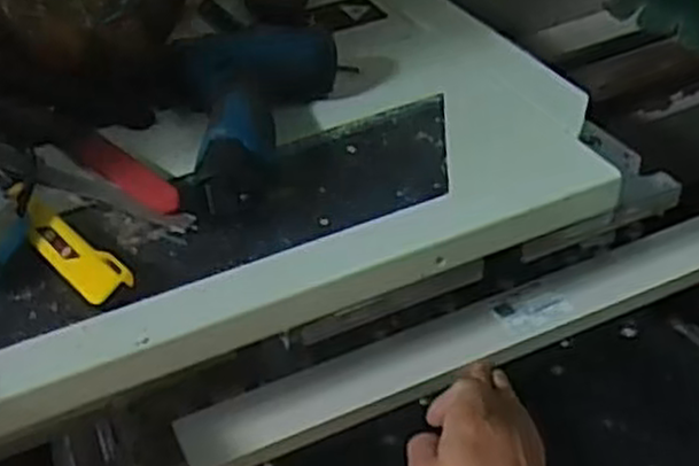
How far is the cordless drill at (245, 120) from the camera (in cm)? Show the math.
Edge pixels: (245, 28), (245, 209)
Real span ≈ 13.6 cm
Apparent span = 209 - 28 = 181 px
Focal length ≈ 870 px
Distance from the camera = focal length × real span / apparent span = 870 × 13.6 / 181 = 65.4 cm
